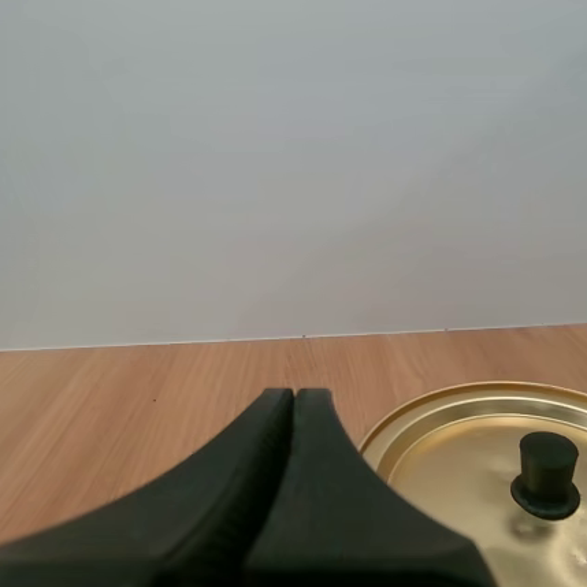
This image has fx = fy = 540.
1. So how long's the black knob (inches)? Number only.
1.3
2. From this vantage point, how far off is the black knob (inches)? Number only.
8.3
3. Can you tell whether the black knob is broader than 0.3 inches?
yes
